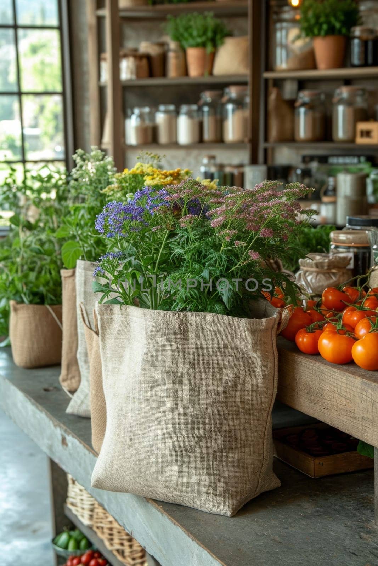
What's the range from the camera to the red tomato at (336, 347)? Answer in meters. Roughly is fine. Leave out the unit. -> 1.9
Distance, the burlap sack at (189, 404) to the red tomato at (336, 347)? Answer in meters. Roughly is fine. Leave out the unit. -> 0.3
the wooden crate at (316, 461) or the glass jar with metal lid at (236, 114) nearer to camera -> wooden crate
Give me the difference in range between the woven basket at (80, 501) and the spot at pixel (186, 446), the first being farther. Answer in meters. Roughly is fine. Leave out the unit. -> 0.9
How far does the glass jar with metal lid at (236, 114) sit from the wooden crate at (316, 461)? Answer in meters. Roughly is fine. Leave out the unit. -> 3.0
